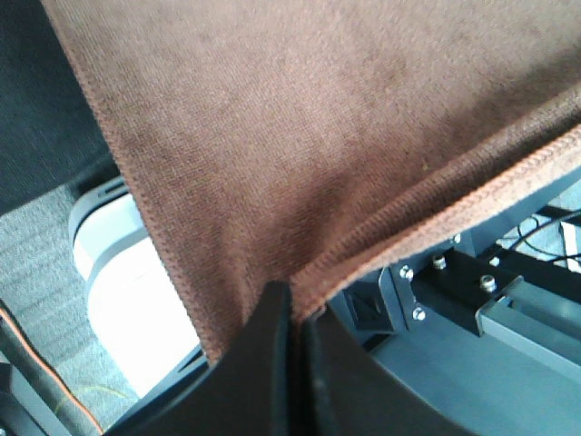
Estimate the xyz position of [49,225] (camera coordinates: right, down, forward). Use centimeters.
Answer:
(-51.9, 5.9, 98.0)

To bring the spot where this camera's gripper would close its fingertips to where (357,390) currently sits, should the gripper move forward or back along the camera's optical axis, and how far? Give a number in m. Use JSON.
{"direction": "back", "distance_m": 0.050}

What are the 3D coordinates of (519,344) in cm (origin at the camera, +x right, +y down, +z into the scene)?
(13.4, 8.5, 26.3)

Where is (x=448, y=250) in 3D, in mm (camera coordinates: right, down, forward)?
(120, 39, 337)

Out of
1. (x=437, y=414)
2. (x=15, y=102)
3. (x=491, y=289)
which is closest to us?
(x=437, y=414)

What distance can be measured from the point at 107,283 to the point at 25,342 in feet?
2.367

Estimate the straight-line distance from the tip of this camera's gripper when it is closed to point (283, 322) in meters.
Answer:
0.027

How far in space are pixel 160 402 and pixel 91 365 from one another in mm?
962

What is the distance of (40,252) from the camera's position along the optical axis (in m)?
0.996

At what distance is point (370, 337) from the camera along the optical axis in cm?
40.4

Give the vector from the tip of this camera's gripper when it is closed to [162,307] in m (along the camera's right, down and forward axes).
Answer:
(-0.143, 0.092, 0.389)

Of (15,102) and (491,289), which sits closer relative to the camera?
(15,102)

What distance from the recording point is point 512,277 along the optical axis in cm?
28.9

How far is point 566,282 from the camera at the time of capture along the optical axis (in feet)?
1.256

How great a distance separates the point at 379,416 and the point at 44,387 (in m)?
1.238

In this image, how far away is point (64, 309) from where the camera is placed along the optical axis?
1.055m

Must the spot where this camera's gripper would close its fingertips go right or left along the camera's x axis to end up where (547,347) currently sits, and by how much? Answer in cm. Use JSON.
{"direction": "right", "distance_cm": 14.0}

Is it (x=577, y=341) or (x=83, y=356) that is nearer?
(x=577, y=341)

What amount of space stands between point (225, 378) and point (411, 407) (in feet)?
0.096

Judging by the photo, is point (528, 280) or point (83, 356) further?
point (83, 356)

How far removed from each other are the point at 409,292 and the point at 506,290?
0.069 m

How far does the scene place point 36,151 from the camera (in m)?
0.228

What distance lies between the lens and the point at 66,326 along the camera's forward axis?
3.496ft

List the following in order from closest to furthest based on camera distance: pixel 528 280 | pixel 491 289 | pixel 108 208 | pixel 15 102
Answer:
pixel 15 102, pixel 491 289, pixel 528 280, pixel 108 208

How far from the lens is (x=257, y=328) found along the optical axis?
91 millimetres

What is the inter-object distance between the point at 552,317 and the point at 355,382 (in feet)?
0.811

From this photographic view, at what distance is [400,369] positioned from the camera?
0.392m
